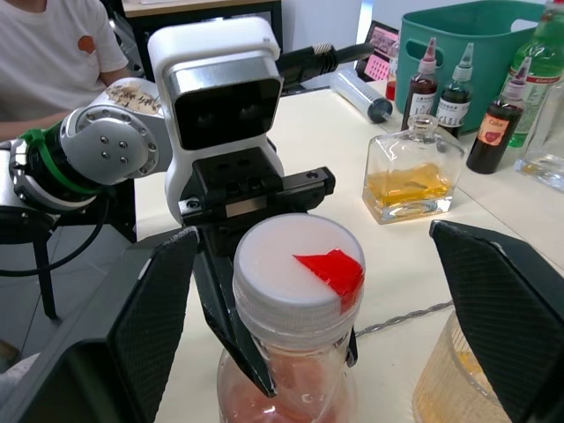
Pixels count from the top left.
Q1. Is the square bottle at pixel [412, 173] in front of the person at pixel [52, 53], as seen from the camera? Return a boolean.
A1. True

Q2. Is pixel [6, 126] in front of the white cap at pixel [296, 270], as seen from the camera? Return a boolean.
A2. False

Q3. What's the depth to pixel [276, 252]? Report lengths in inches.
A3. About 3.7 in

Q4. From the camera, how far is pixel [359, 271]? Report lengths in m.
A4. About 0.091 m

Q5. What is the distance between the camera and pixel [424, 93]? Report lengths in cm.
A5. About 47.9 cm

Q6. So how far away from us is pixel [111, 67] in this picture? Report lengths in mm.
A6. About 938 mm

